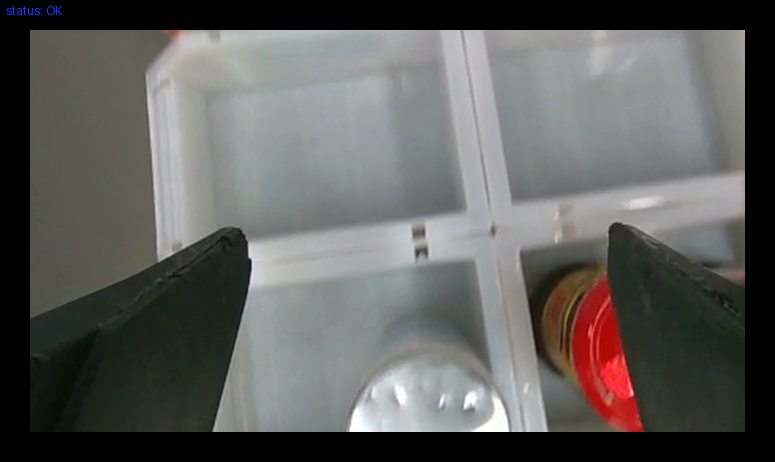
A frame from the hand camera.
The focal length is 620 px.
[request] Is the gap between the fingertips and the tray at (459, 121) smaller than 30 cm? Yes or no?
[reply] yes
